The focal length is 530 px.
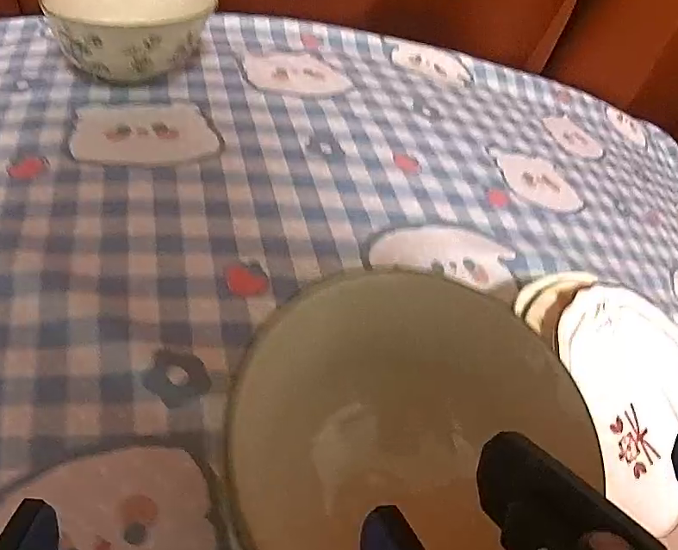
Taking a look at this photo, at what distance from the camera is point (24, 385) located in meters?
0.198

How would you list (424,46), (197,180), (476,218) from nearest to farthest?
(197,180), (476,218), (424,46)

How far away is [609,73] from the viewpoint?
657 millimetres

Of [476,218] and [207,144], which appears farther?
[476,218]

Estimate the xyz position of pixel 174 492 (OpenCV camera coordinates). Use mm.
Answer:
(-64, 87, 192)

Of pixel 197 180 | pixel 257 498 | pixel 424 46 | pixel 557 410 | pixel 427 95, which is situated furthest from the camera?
pixel 424 46

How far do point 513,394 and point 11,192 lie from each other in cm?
28.2

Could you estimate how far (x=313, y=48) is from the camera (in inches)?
19.44

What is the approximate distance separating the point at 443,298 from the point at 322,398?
5.6 centimetres

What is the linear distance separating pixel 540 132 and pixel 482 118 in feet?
0.284

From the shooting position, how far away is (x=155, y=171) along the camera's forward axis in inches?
12.17

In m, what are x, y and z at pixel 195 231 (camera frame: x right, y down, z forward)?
(-0.078, -0.025, 0.286)

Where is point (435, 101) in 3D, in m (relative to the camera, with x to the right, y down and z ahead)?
(0.100, -0.170, 0.496)

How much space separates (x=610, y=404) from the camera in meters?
0.274

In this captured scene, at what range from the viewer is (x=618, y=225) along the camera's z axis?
1.566 ft

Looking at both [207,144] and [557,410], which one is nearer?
[557,410]

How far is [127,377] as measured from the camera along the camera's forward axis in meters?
0.217

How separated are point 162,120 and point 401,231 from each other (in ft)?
0.588

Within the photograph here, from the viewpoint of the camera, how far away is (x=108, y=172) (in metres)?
0.298

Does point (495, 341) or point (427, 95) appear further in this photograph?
point (427, 95)

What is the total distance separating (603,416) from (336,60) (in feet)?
1.263

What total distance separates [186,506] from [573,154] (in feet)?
1.742

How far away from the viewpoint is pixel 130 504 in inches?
7.18
